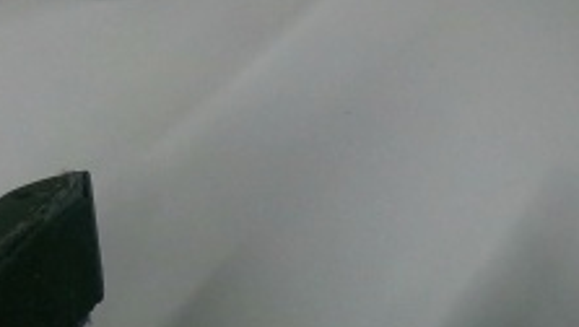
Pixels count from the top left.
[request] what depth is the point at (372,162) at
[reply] 135 millimeters.
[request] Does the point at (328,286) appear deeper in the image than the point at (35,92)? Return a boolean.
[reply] False
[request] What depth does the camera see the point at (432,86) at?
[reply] 145 millimeters.
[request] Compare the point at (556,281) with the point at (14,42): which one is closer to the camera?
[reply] The point at (556,281).
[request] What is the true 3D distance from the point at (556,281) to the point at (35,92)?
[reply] 133 millimeters.
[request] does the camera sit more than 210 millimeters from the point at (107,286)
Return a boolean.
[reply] False
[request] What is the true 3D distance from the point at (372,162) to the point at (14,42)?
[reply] 101 millimeters.
